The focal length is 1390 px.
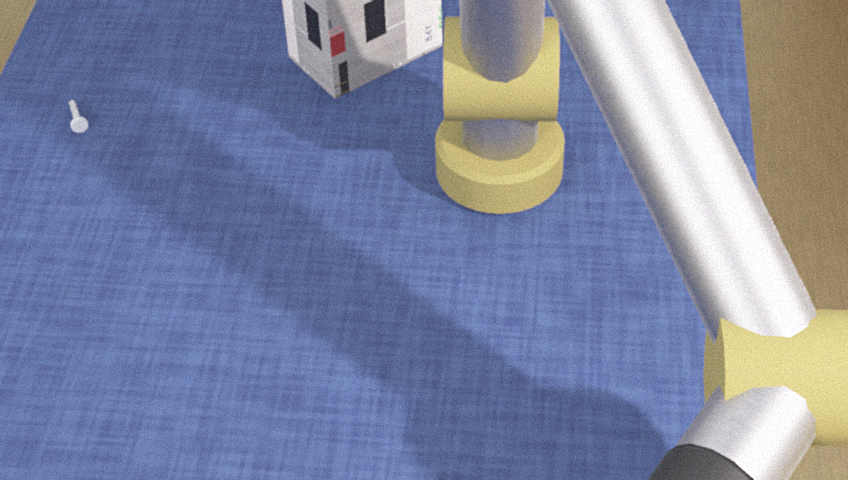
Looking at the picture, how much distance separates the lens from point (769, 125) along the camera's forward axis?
1996 millimetres

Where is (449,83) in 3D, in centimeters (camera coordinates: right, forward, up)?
(1.6, 87.0, 9.8)

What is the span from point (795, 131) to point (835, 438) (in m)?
1.393

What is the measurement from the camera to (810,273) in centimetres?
179.6

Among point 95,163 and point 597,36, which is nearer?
point 597,36

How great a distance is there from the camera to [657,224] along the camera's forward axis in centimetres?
68.0

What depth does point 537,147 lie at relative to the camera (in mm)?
931

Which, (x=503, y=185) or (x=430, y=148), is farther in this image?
(x=430, y=148)

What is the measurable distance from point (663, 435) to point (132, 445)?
0.311m

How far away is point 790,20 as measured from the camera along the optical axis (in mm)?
2163

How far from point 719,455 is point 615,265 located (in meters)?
0.289

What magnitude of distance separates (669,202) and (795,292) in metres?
0.073

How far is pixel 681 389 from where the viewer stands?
831mm

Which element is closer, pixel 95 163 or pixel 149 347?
pixel 149 347

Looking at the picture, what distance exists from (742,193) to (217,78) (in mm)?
504

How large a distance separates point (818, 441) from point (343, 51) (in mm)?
480

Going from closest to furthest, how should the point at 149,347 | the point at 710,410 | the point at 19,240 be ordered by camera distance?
the point at 710,410, the point at 149,347, the point at 19,240

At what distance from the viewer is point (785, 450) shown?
63.5 centimetres

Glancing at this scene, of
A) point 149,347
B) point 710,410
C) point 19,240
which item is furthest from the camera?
point 19,240

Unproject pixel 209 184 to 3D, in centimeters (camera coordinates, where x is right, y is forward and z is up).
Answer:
(-14.9, 96.6, 3.9)

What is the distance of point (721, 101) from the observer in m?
1.012

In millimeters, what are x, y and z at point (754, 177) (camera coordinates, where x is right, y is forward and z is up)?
(228, 956, 43)

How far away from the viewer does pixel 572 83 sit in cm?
103.1
